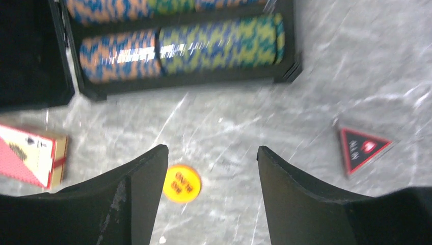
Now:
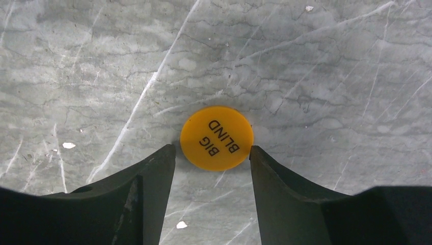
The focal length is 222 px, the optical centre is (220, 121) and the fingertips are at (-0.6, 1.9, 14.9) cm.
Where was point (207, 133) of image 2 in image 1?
[175, 180]
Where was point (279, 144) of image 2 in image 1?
[216, 188]
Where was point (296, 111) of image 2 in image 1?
[222, 170]
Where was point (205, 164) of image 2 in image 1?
[174, 198]
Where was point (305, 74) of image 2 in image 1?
[224, 150]
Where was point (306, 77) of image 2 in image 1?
[224, 151]
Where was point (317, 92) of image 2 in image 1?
[232, 159]
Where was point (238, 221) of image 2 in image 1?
[197, 240]
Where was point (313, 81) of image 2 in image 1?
[229, 154]
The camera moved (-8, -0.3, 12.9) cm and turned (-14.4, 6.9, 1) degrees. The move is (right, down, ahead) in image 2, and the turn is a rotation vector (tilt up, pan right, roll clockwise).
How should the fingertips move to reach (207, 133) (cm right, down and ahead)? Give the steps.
Same point in image 1: (175, 180)
Lens distortion: small
With the camera's turn undone = (175, 180) rotated by (14.4, -6.9, -1) degrees = (149, 125)
Disparity in x = 149 − 207 = -58 px
Pixels from centre = 149 − 220 = -71 px
Depth = (focal length × move right − pixels from centre × move ahead) / disparity = (222 × (-8) − (-71) × 12.9) / (-58) = (-1776 − (-915.9)) / (-58) = -860.1 / (-58) = 14.8 cm
Right of the camera = (x − centre x) × depth / focal length = (207 − 220) × 14.8 / 222 = -0.9 cm
Down from the camera = (y − centre y) × depth / focal length = (133 − 121) × 14.8 / 222 = 0.8 cm
From the fingertips = (right, down, depth) − fingertips = (-0.9, 0.8, 14.8) − (-0.6, 1.9, 14.9) = (-0.3, -1.1, -0.1) cm
Would closing now pinch that exact spot? maybe
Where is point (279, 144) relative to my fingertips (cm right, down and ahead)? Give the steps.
Same point in image 1: (216, 188)
Lens distortion: small
With the camera's turn undone = (216, 188) rotated by (14.4, -6.9, -1) degrees = (190, 131)
Disparity in x = 190 − 279 = -89 px
Pixels from centre = 190 − 220 = -30 px
Depth = (focal length × move right − pixels from centre × move ahead) / disparity = (222 × (-8) − (-30) × 12.9) / (-89) = (-1776 − (-387)) / (-89) = -1389 / (-89) = 15.6 cm
Right of the camera = (x − centre x) × depth / focal length = (279 − 220) × 15.6 / 222 = 4.1 cm
Down from the camera = (y − centre y) × depth / focal length = (144 − 121) × 15.6 / 222 = 1.6 cm
From the fingertips = (right, down, depth) − fingertips = (4.1, 1.6, 15.6) − (-0.6, 1.9, 14.9) = (4.7, -0.3, 0.7) cm
Would closing now pinch that exact spot? maybe
